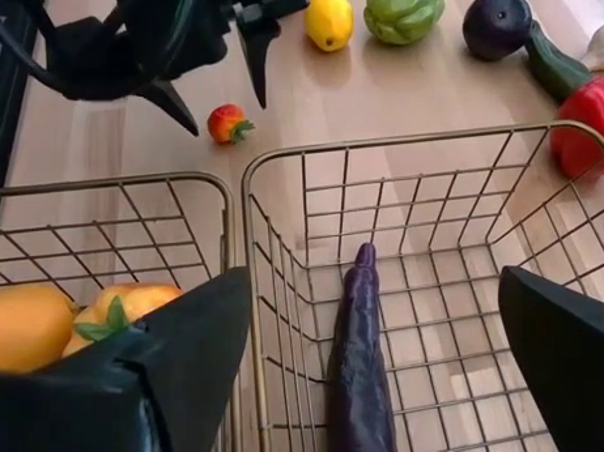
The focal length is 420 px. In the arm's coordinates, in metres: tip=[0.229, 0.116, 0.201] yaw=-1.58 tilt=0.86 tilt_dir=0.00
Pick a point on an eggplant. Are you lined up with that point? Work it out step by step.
Eggplant: at (361, 425)
Where the gripper would land if it went straight down: (359, 380)
Error right in the picture ≈ 0.001 m
Error up in the picture ≈ -0.025 m
Picture right, in the arm's axes = (cos(yaw), sin(yaw)) = (cos(-1.58), sin(-1.58)) = (-0.009, -1.000)
Picture up, in the arm's axes = (-sin(yaw), cos(yaw)) = (1.000, -0.009)
Move = error right × picture right + error up × picture up = 0.001 × (-0.009, -1.000) + (-0.025) × (1.000, -0.009) = (-0.025, -0.001) m
New position = tip + move = (0.229, 0.116) + (-0.025, -0.001) = (0.204, 0.115) m
Distance to move = √((-0.025)² + (-0.001)²) = 0.025 m
Lined up (within 0.02 m)? 0.025 ≥ 0.02, so no
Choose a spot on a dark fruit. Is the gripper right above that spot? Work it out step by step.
Dark fruit: at (497, 16)
Where the gripper would land if it went straight down: (359, 380)
Error right in the picture ≈ 0.146 m
Error up in the picture ≈ 0.349 m
Picture right, in the arm's axes = (cos(yaw), sin(yaw)) = (cos(-1.58), sin(-1.58)) = (-0.009, -1.000)
Picture up, in the arm's axes = (-sin(yaw), cos(yaw)) = (1.000, -0.009)
Move = error right × picture right + error up × picture up = 0.146 × (-0.009, -1.000) + 0.349 × (1.000, -0.009) = (0.348, -0.149) m
New position = tip + move = (0.229, 0.116) + (0.348, -0.149) = (0.577, -0.033) m
Distance to move = √(0.348² + (-0.149)²) = 0.379 m
Lined up (within 0.02 m)? 0.379 ≥ 0.02, so no
